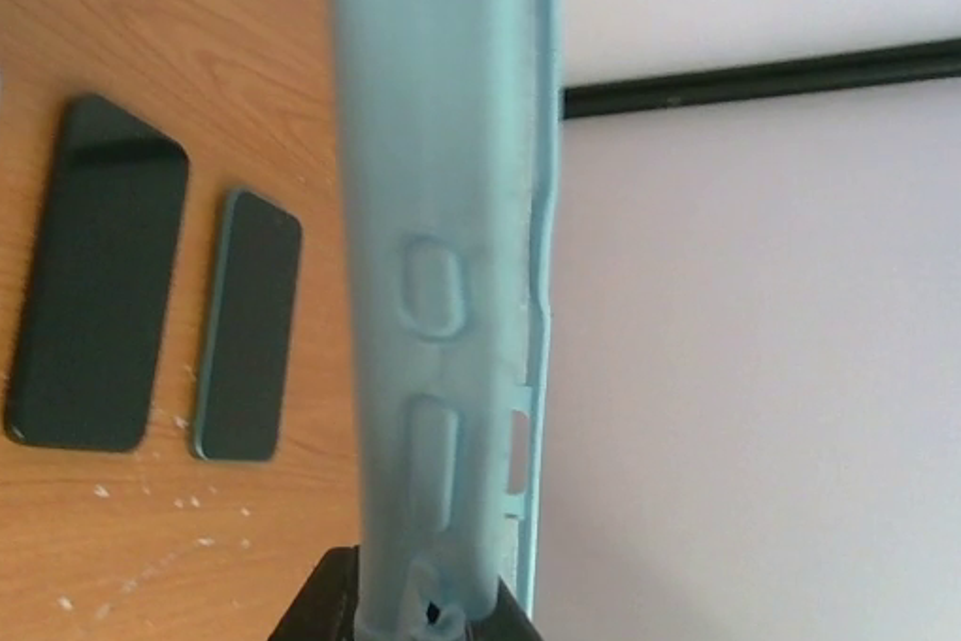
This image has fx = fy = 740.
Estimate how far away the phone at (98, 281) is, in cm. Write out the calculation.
Physical size ≈ 14.7 cm
Edge pixels: (70, 447), (127, 113)
Size in the image = √((127 − 70)² + (447 − 113)²) = 339 px
Depth = focal length × physical size ÷ size in the image = 740 × 14.7 ÷ 339 = 32.1 cm
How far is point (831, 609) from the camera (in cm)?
69.5
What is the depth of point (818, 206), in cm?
75.0
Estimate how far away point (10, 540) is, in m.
0.281
